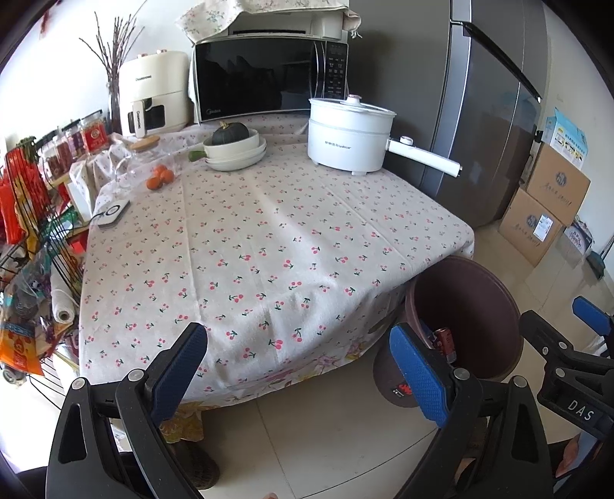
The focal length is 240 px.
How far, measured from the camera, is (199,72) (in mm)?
421

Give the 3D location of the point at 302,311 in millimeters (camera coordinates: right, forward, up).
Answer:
(3, 271, -62)

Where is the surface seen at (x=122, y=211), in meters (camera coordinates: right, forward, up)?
(-0.400, 0.413, 0.108)

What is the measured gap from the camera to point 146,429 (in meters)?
0.040

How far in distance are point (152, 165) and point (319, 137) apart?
45.6cm

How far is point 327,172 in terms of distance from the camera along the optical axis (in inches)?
21.95

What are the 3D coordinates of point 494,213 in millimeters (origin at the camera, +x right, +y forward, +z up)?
(1007, 896, 237)

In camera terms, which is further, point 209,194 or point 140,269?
point 209,194

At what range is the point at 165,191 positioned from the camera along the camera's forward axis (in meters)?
0.481

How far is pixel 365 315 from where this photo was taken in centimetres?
32.7

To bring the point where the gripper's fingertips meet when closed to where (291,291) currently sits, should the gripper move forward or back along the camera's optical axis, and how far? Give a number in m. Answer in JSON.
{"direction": "forward", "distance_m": 0.158}

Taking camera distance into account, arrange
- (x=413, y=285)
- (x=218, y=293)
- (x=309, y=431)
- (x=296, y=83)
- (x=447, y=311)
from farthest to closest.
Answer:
(x=296, y=83), (x=447, y=311), (x=309, y=431), (x=413, y=285), (x=218, y=293)

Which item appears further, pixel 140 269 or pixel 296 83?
pixel 296 83

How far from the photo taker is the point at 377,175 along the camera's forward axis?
0.576m

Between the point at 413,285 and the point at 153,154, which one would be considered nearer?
the point at 413,285

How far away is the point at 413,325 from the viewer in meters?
0.290

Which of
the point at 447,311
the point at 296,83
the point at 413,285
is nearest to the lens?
the point at 413,285

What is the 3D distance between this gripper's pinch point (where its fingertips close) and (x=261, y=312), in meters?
0.148

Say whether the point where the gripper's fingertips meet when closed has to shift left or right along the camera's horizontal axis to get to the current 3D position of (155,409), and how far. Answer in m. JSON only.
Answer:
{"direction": "left", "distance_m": 0.047}

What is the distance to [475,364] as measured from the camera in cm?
37.6

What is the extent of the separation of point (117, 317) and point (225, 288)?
6.55 inches

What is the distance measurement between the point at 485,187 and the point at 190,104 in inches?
44.60

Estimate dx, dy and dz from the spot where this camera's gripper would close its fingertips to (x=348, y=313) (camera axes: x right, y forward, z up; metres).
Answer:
(0.060, 0.151, -0.032)

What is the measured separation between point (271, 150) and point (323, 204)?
33.9 centimetres

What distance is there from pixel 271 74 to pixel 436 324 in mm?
792

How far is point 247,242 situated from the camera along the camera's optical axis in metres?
0.363

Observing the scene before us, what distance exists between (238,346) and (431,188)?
0.668m
